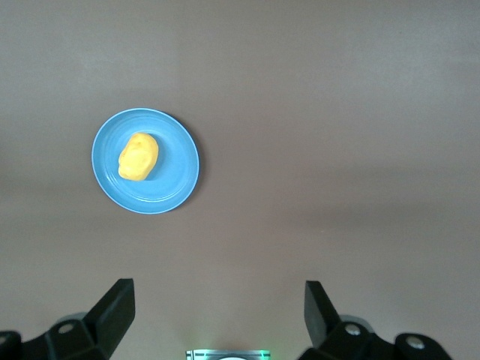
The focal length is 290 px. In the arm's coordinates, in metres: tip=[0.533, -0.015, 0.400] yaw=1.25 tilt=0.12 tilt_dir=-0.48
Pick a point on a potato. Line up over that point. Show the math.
Potato: at (139, 156)
Going straight down, the gripper lands at: (237, 164)
Error right in the image: about -0.168 m
Error up in the image: about 0.024 m
Image right, in the arm's axes = (cos(yaw), sin(yaw)) = (cos(1.25), sin(1.25)) = (0.315, 0.949)
Image up, in the arm's axes = (-sin(yaw), cos(yaw)) = (-0.949, 0.315)
Move = error right * image right + error up * image up = -0.168 * (0.315, 0.949) + 0.024 * (-0.949, 0.315) = (-0.076, -0.152) m
New position = tip + move = (0.533, -0.015) + (-0.076, -0.152) = (0.457, -0.167) m
Length of the move = sqrt((-0.076)^2 + (-0.152)^2) = 0.170 m
Lined up before the move (within 0.02 m)? 0.170 >= 0.02, so no
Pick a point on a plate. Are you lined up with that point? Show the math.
Plate: at (177, 176)
Going straight down, the gripper lands at: (237, 164)
Error right in the image: about -0.115 m
Error up in the image: about -0.021 m
Image right, in the arm's axes = (cos(yaw), sin(yaw)) = (cos(1.25), sin(1.25)) = (0.315, 0.949)
Image up, in the arm's axes = (-sin(yaw), cos(yaw)) = (-0.949, 0.315)
Move = error right * image right + error up * image up = -0.115 * (0.315, 0.949) + (-0.021) * (-0.949, 0.315) = (-0.016, -0.116) m
New position = tip + move = (0.533, -0.015) + (-0.016, -0.116) = (0.517, -0.131) m
Length of the move = sqrt((-0.016)^2 + (-0.116)^2) = 0.117 m
Lined up (within 0.02 m)? 0.117 >= 0.02, so no
